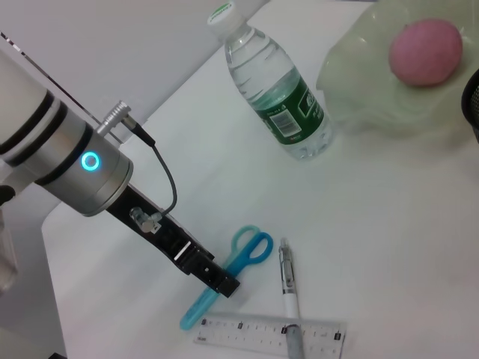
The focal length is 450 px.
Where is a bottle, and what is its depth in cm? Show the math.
Position in the image: (268, 80)
Opposite edges: (243, 96), (293, 64)
Size in pixels = √((293 − 243)² + (96 − 64)²) = 59 px
Real size ≈ 5.8 cm
Depth = focal length × real size / size in pixels = 450 × 5.8 / 59 = 44.2 cm
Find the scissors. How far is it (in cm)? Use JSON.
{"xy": [240, 258], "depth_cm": 44.6}
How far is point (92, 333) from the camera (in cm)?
52.1
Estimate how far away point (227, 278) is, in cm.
40.5
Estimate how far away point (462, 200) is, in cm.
35.8
